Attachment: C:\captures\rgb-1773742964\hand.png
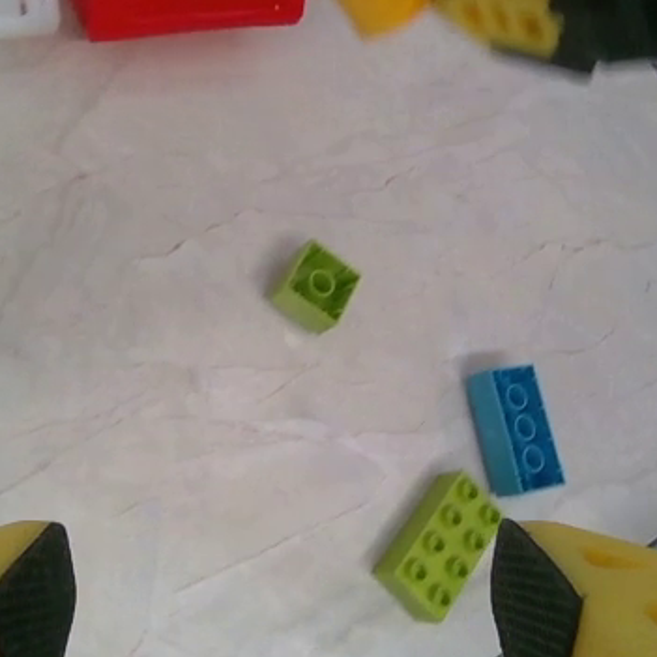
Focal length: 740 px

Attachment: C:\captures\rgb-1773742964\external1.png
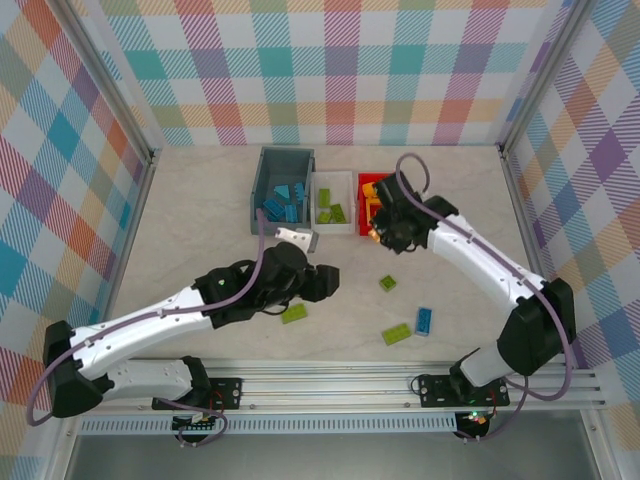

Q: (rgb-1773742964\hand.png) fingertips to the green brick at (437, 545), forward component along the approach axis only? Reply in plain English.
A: Moving straight along its axis, the tool tip reaches the level of the green brick at (437, 545) after 18.0 cm.
